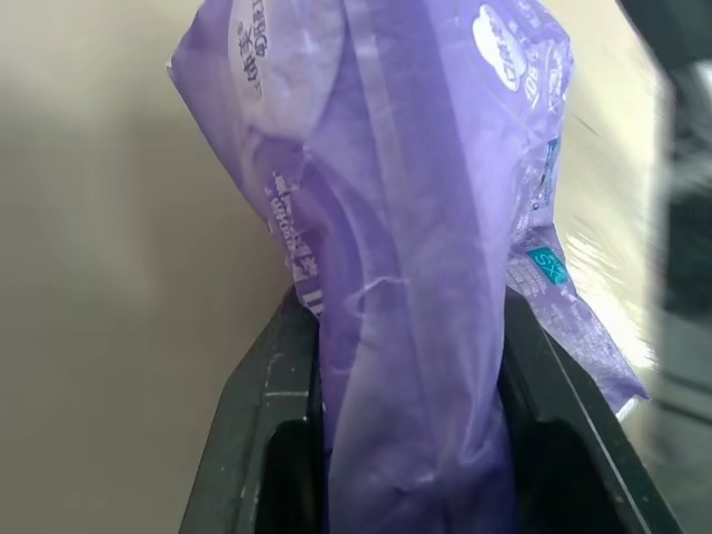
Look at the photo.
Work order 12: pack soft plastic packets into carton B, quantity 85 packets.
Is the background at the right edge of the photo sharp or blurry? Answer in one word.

Blurry

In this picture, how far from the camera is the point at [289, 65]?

6.2 centimeters

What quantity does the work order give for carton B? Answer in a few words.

85 packets

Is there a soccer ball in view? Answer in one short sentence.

No, there is no soccer ball in view.

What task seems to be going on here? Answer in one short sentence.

A gripper is holding a purple plastic package, seemingly to pick it up or move it.

